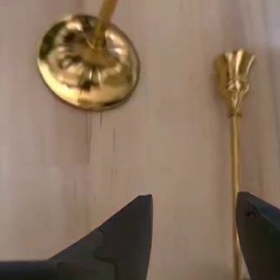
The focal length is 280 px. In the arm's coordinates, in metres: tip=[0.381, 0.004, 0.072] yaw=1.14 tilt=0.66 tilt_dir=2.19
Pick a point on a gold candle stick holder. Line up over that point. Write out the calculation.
Gold candle stick holder: pixel (234, 136)
Spot straight below the gripper: (140, 206)
Offset right in the picture ≈ 0.075 m
Offset up in the picture ≈ 0.055 m
Picture right, in the arm's axes = (cos(yaw), sin(yaw)) = (cos(1.14), sin(1.14)) = (0.418, 0.909)
Picture up, in the arm's axes = (-sin(yaw), cos(yaw)) = (-0.909, 0.418)
Move = offset right × picture right + offset up × picture up = 0.075 × (0.418, 0.909) + 0.055 × (-0.909, 0.418) = (-0.019, 0.091) m
Target = tip + move = (0.381, 0.004) + (-0.019, 0.091) = (0.362, 0.095) m
Length of the move = √((-0.019)² + 0.091²) = 0.093 m
Lined up to begin with (within 0.02 m)? 0.093 ≥ 0.02, so no
